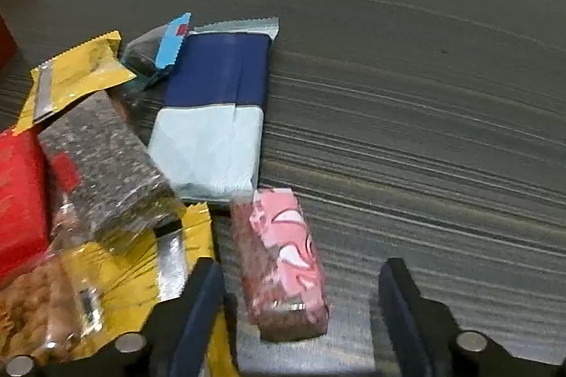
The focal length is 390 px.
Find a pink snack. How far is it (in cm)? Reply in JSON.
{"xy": [284, 263], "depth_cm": 12.3}
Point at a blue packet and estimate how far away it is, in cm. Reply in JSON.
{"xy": [219, 92], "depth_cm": 18.7}
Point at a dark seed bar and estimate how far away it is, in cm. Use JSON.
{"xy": [104, 162], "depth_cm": 13.3}
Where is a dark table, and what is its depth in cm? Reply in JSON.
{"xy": [522, 129], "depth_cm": 19.0}
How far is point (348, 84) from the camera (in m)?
0.210
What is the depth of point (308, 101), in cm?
20.4
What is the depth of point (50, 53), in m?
0.249
